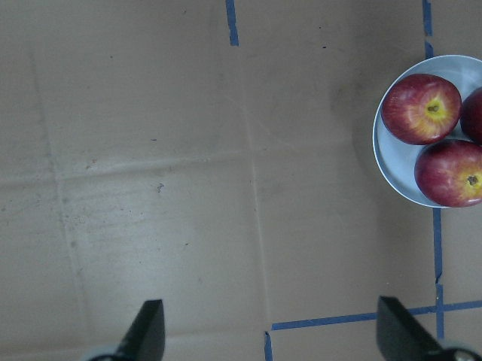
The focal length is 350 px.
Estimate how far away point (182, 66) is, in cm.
42.9
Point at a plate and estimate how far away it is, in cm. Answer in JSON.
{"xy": [395, 156], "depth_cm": 43.8}
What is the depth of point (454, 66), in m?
0.419
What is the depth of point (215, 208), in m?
0.451
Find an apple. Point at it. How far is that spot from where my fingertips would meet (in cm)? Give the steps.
Where the fingertips would meet: pixel (269, 308), depth ≈ 16.0 cm
Apple: pixel (420, 107), depth ≈ 36.6 cm
Ahead = object depth - fingertip depth = 36.6 - 16.0 = 20.6 cm
Right of the fingertips ≈ 17.3 cm
Down from the fingertips ≈ -13.5 cm
Distance = √(ahead² + right² + down²) = √(20.6² + 17.3² + (-13.5)²) = 30.1 cm
